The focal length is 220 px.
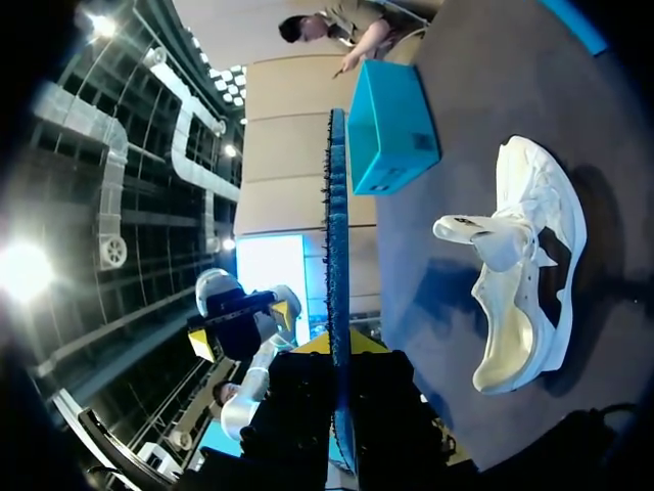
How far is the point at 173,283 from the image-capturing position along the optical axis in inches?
171.89

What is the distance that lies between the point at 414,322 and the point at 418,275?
0.515 ft

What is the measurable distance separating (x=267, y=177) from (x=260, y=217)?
49.7 cm

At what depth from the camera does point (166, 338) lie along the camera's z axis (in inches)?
148.91

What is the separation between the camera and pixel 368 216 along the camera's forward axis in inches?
81.93

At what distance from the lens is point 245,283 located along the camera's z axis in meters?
1.85

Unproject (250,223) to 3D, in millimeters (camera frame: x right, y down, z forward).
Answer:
(-905, -280, 2006)

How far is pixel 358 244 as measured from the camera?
2.07 m

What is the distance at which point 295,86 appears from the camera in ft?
6.40

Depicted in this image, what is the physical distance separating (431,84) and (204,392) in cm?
756.1

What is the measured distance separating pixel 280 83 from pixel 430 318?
275.0cm

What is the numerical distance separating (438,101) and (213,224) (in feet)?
23.04

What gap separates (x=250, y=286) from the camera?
1858mm

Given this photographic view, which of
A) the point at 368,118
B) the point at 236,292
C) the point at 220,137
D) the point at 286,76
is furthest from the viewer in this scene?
the point at 220,137

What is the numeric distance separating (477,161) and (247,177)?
7.778 feet

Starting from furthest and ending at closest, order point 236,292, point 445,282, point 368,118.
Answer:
point 368,118, point 445,282, point 236,292

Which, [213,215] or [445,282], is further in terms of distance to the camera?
[213,215]

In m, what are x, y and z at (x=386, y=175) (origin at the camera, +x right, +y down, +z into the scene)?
(0.117, -0.196, 0.524)

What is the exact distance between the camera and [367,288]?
2.17 m

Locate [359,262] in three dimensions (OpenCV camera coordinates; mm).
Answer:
(172, 105, 2098)

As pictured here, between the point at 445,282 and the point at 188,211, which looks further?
the point at 188,211

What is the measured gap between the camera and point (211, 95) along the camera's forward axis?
4.07m
